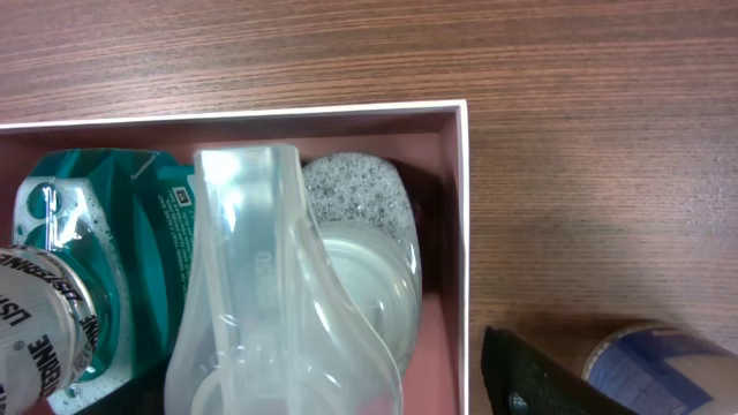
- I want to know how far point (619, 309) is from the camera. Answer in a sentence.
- The depth of point (619, 309) is 0.206 metres.
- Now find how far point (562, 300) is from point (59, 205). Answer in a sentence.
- From point (59, 205) to point (562, 300) it is 0.226 metres.
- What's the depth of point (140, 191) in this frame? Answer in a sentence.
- From where the picture was taken, point (140, 191) is about 0.102 metres away.
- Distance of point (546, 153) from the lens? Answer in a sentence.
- Point (546, 153) appears at a camera distance of 0.202 metres.
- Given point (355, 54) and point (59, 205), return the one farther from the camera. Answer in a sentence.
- As for point (355, 54) and point (59, 205), the farther away is point (355, 54).
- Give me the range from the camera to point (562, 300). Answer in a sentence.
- Measured from the camera, point (562, 300) is 0.209 metres away.
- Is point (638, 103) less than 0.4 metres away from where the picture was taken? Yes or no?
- yes
